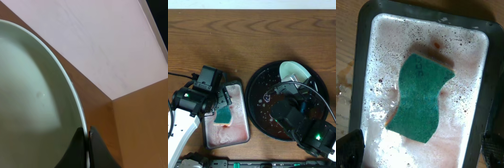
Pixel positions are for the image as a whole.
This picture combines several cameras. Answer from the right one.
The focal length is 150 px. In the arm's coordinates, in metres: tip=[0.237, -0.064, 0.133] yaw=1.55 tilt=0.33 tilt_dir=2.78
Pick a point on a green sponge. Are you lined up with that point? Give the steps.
Green sponge: pixel (420, 97)
Spot straight below the gripper: (412, 96)
Offset right in the image ≈ 0.010 m
Offset up in the image ≈ -0.003 m
Image right, in the arm's axes = (cos(yaw), sin(yaw)) = (cos(1.55), sin(1.55)) = (0.021, 1.000)
Image up, in the arm's axes = (-sin(yaw), cos(yaw)) = (-1.000, 0.021)
Move = offset right · image right + offset up · image up = 0.010 · (0.021, 1.000) + (-0.003) · (-1.000, 0.021) = (0.003, 0.010) m
Goal = tip + move = (0.237, -0.064) + (0.003, 0.010) = (0.240, -0.054) m
Length of the move = √(0.003² + 0.010²) = 0.010 m
Lined up (within 0.02 m)? 0.010 < 0.02, so yes
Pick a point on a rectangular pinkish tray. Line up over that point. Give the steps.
Rectangular pinkish tray: pixel (360, 70)
Spot straight below the gripper: (412, 96)
Offset right in the image ≈ -0.072 m
Offset up in the image ≈ 0.035 m
Image right, in the arm's axes = (cos(yaw), sin(yaw)) = (cos(1.55), sin(1.55)) = (0.021, 1.000)
Image up, in the arm's axes = (-sin(yaw), cos(yaw)) = (-1.000, 0.021)
Move = offset right · image right + offset up · image up = -0.072 · (0.021, 1.000) + 0.035 · (-1.000, 0.021) = (-0.037, -0.071) m
Goal = tip + move = (0.237, -0.064) + (-0.037, -0.071) = (0.200, -0.135) m
Length of the move = √((-0.037)² + (-0.071)²) = 0.080 m
Lined up before the move (within 0.02 m)? 0.080 ≥ 0.02, so no
